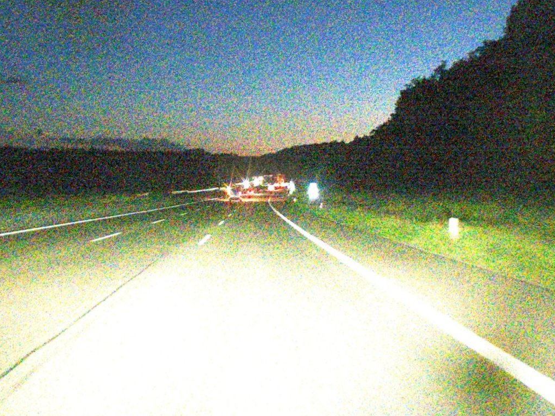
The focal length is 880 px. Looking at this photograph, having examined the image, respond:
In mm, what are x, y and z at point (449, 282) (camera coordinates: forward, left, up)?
(17107, -3315, -1363)

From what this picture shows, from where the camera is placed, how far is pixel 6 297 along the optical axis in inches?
527

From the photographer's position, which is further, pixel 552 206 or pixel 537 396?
pixel 552 206

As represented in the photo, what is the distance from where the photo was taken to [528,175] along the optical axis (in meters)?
32.7

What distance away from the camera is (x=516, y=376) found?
8.01m

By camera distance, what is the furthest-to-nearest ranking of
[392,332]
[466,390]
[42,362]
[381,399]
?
[392,332] > [42,362] > [466,390] > [381,399]

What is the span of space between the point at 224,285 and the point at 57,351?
280 inches

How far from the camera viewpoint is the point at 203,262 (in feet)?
69.3

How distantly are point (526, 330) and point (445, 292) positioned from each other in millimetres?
4359

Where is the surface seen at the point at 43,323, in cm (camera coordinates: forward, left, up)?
(1064, 283, -133)

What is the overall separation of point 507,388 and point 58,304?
7.22 m

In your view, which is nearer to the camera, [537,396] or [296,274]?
[537,396]

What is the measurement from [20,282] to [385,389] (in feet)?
32.1

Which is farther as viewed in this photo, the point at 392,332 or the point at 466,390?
the point at 392,332

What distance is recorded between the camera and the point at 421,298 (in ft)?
46.3

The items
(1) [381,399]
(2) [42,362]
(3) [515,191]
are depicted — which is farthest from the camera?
(3) [515,191]

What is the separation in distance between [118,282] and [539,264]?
8.77 m

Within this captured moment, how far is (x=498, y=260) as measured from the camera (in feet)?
66.3

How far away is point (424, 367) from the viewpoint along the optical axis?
8330mm

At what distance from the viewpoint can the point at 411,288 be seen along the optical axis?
51.9ft

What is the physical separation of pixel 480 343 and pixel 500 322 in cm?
181

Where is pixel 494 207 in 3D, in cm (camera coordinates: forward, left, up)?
(3554, -866, 3)

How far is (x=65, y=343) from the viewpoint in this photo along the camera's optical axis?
9.28 m
